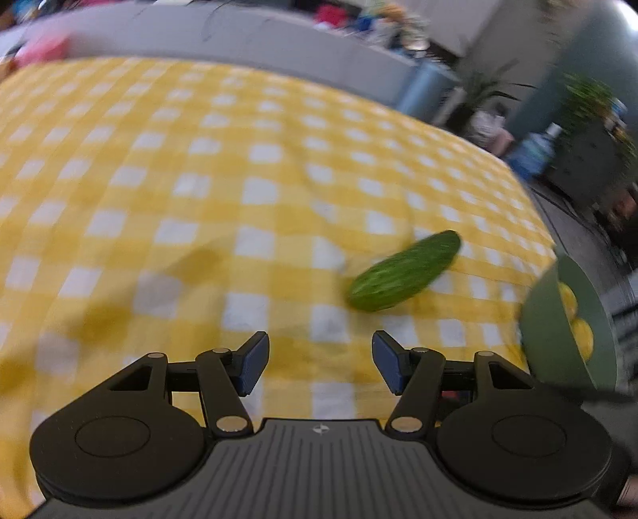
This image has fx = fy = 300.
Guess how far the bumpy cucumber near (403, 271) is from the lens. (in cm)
22.6 cm
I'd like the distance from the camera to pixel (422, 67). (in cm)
125.6 cm
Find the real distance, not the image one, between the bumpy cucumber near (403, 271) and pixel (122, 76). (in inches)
17.6 in
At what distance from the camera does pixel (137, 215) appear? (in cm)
20.1 cm
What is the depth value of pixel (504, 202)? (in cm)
47.3 cm
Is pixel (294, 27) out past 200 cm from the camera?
no
